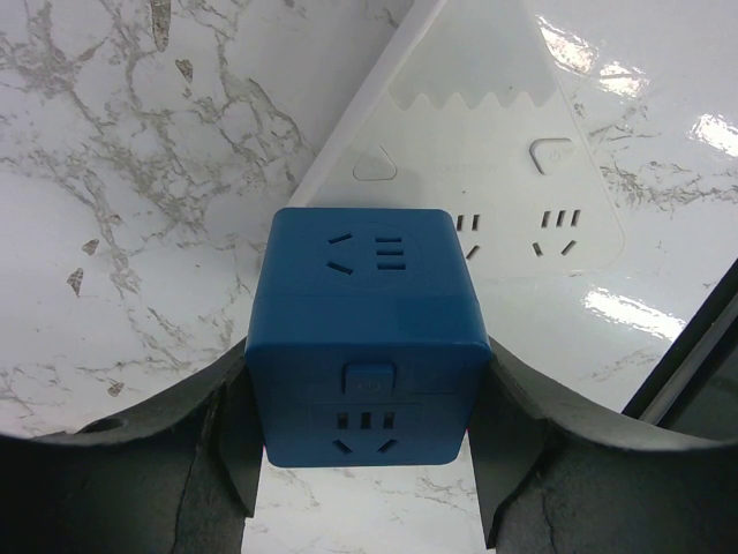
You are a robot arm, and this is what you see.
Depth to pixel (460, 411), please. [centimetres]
12.1
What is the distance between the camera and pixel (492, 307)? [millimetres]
237
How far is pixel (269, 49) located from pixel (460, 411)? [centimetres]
15.6
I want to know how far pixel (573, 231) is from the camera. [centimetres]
18.9
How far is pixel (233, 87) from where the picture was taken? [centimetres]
18.5
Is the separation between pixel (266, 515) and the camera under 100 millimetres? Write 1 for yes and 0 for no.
0
